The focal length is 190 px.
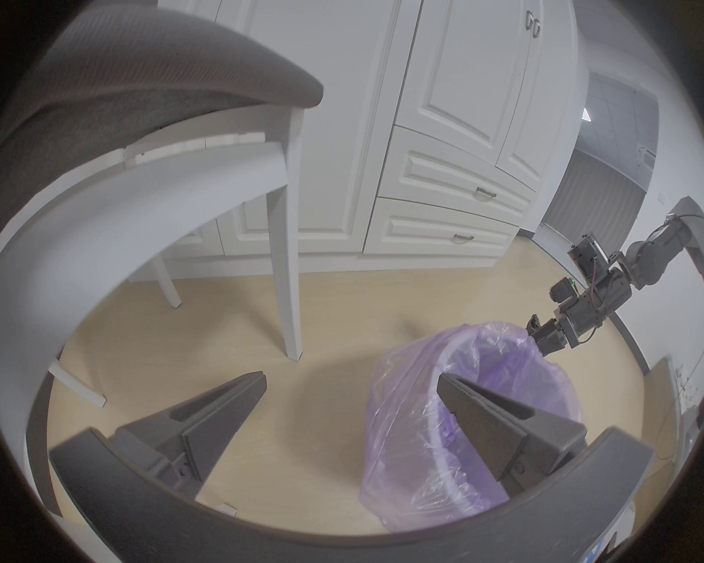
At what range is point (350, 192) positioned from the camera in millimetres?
447

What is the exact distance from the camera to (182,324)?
37.5 centimetres

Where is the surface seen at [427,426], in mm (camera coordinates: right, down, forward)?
(62, 117, 125)

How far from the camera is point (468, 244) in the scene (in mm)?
696

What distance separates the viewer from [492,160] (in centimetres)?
45.3

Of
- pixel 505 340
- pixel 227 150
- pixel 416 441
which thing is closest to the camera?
pixel 227 150

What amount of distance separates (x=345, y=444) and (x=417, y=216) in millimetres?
599

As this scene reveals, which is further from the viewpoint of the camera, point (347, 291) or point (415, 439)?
point (347, 291)

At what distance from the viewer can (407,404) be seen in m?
0.16

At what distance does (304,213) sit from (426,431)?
1.566ft

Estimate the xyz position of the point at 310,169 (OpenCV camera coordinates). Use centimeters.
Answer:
(-9.2, -25.4, 38.3)

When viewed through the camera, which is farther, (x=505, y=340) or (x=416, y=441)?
(x=505, y=340)

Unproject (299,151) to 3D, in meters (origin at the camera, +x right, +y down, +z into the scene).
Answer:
(-0.048, -0.121, 0.150)

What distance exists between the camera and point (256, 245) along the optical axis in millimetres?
471

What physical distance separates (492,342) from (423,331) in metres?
0.30

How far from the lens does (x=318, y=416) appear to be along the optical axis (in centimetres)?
30.3

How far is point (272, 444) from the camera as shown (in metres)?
0.25

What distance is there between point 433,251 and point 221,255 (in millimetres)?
695

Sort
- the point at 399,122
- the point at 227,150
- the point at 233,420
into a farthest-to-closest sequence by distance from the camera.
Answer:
the point at 399,122
the point at 227,150
the point at 233,420

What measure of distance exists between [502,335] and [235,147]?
1.099ft

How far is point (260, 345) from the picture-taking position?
39.0 centimetres

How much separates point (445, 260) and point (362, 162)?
0.53m

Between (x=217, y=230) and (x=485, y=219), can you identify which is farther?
(x=485, y=219)
